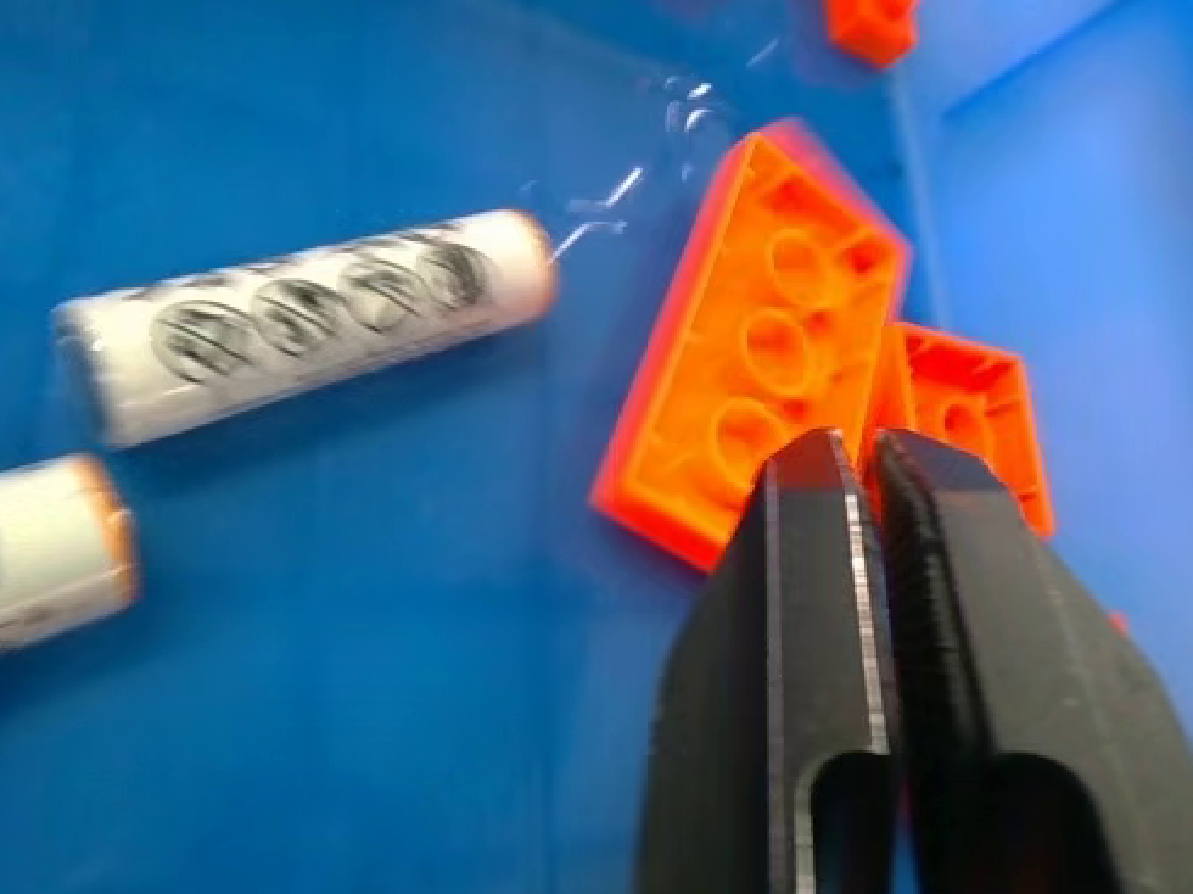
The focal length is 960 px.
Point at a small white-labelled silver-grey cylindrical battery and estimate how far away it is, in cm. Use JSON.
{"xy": [181, 354], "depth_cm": 10.1}
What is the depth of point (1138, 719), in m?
0.06
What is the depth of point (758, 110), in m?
0.19
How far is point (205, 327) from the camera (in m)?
0.10
